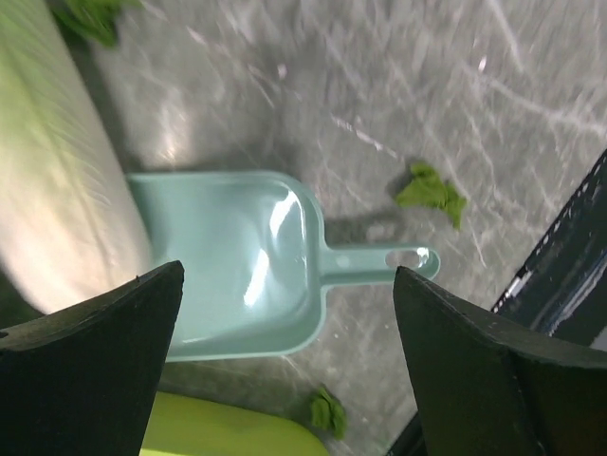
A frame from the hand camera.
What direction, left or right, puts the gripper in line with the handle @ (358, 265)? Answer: Right
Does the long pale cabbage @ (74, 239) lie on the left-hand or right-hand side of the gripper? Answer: Left
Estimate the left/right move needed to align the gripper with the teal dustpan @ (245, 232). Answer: Left: 3.7 cm
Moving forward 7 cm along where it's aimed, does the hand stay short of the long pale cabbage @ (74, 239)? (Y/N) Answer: N
